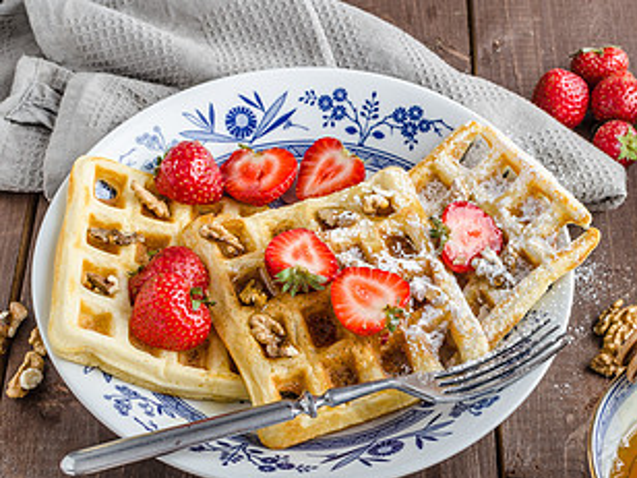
the silver fork at (x=309, y=404) distance to camera	21.6 inches.
distance from camera to the halved strawberry at (x=170, y=313)	22.4 inches.
the belgian waffle at (x=309, y=319) depth	23.6 inches.
distance from camera to the white ceramic dish at (x=290, y=127)	25.8 inches.
